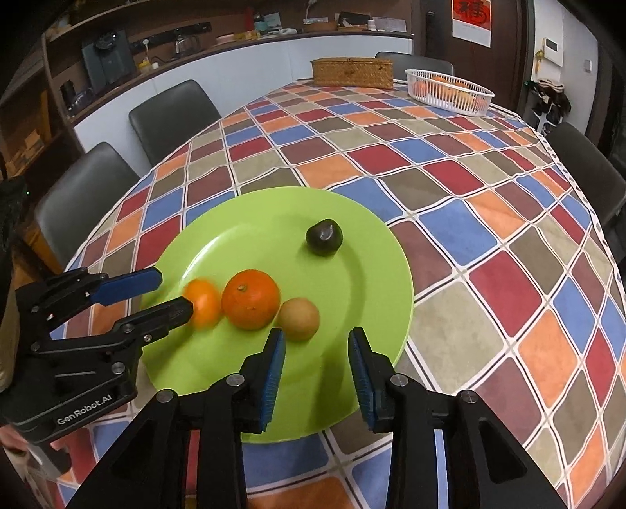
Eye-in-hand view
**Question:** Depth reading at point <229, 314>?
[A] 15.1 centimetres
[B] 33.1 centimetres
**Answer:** [A] 15.1 centimetres

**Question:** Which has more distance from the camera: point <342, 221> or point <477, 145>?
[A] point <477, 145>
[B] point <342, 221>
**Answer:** [A] point <477, 145>

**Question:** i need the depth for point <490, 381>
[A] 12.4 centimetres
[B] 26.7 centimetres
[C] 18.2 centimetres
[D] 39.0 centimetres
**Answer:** [A] 12.4 centimetres

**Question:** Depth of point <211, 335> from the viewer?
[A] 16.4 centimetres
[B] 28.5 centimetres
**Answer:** [A] 16.4 centimetres

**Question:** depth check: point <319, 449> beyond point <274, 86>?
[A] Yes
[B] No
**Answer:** [B] No

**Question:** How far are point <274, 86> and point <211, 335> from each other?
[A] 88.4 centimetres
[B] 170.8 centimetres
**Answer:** [B] 170.8 centimetres

